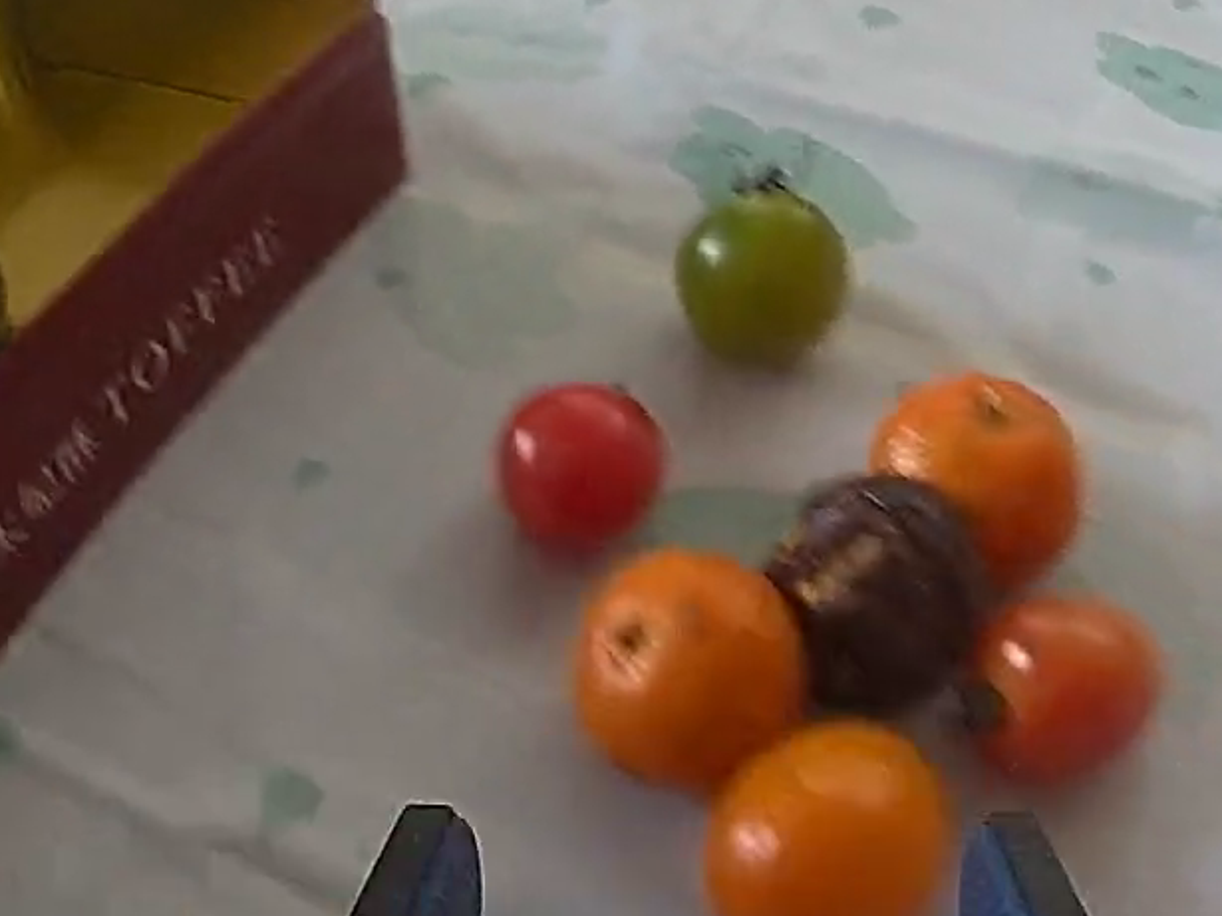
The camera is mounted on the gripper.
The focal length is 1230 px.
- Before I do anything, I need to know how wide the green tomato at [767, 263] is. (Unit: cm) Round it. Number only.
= 4
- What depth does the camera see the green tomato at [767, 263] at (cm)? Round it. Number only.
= 24
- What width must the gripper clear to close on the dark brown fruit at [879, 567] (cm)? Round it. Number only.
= 3
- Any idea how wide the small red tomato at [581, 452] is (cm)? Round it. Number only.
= 3
